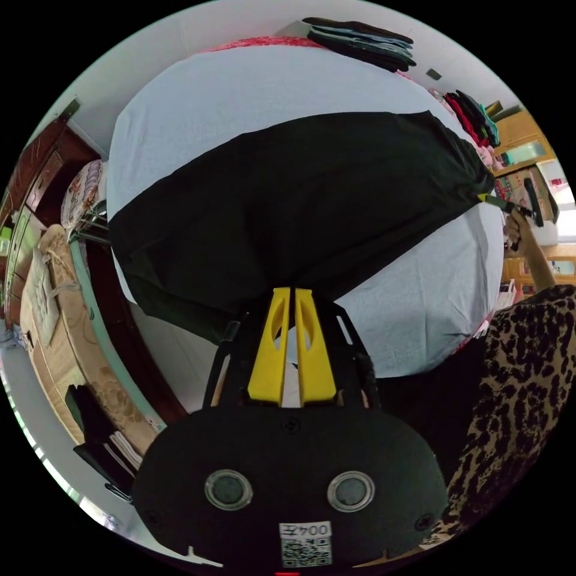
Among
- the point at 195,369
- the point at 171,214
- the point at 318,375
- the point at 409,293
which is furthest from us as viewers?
the point at 195,369

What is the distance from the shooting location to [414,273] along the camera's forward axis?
0.639ft

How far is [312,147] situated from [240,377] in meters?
0.234

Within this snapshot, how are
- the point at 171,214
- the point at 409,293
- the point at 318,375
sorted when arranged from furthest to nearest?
1. the point at 409,293
2. the point at 171,214
3. the point at 318,375

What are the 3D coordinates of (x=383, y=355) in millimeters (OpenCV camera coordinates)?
(124, 83, 197)

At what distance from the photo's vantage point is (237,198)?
15.1 cm

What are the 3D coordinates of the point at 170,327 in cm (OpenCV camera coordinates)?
(-74.3, 21.2, 87.8)

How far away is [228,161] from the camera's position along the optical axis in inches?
5.74

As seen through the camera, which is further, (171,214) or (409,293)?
(409,293)

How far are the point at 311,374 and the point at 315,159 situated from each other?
210mm

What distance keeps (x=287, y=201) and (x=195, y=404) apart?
1347mm

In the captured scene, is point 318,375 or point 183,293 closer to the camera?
point 318,375

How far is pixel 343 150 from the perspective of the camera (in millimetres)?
160

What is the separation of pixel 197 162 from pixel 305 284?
0.189 metres

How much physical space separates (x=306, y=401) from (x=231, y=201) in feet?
0.577

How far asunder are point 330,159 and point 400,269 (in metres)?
0.163

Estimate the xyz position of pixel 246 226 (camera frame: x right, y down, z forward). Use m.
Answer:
(-0.043, -0.066, 0.155)

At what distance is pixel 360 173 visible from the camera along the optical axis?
0.167 m

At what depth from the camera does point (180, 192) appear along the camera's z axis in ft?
0.465

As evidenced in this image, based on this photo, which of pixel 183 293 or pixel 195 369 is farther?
pixel 195 369

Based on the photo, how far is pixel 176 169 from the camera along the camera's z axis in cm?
14.4

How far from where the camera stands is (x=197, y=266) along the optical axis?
0.495 ft

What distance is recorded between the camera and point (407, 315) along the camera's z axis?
0.197 m
